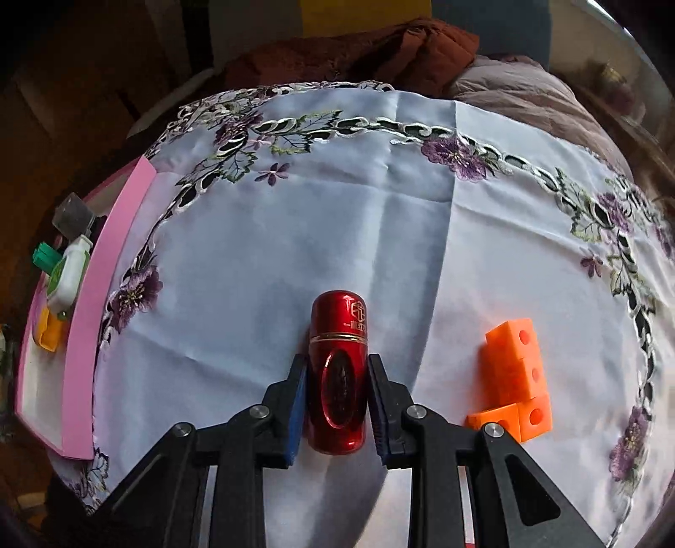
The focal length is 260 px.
**Could you tell me whether the red metal cylinder would fit into a gap 10 mm wide?**
no

**Distance of the red metal cylinder from the lens? Give it in mm.**
107

